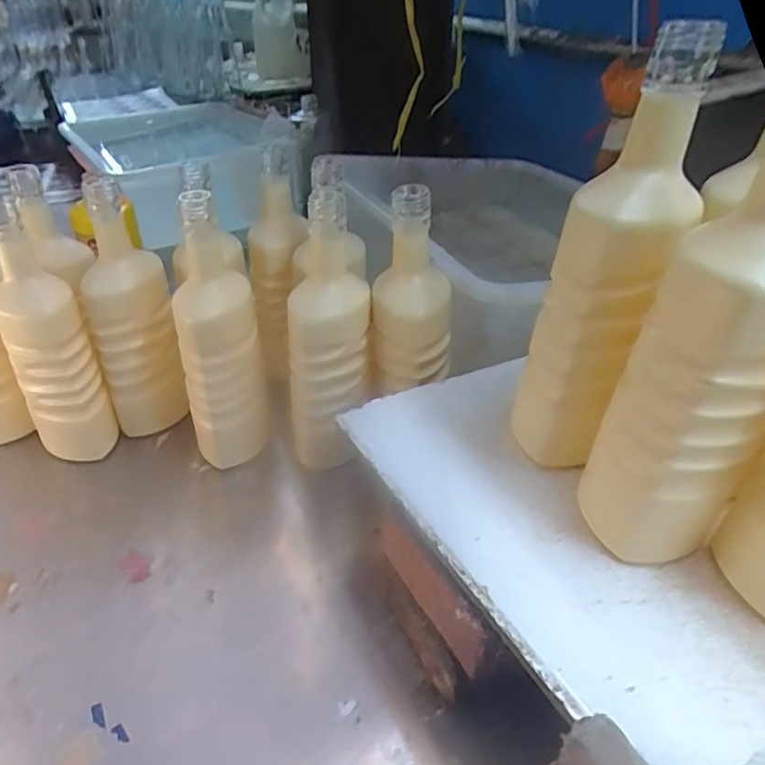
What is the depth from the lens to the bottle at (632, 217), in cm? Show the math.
Edges: (725, 21), (523, 449)
Actual size across the view ~ 28.3 cm
Size in pixels = sqrt((725 - 523)**2 + (449 - 21)**2) = 473 px
Focal length ~ 580 px
Depth = focal length * actual size / size in pixels = 580 * 28.3 / 473 = 34.7 cm
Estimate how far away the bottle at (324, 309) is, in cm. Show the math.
Edges: (328, 184), (328, 468)
Actual size across the view ~ 26.5 cm
Size in pixels = 468 - 184 = 284 px
Depth = focal length * actual size / size in pixels = 580 * 26.5 / 284 = 54.1 cm
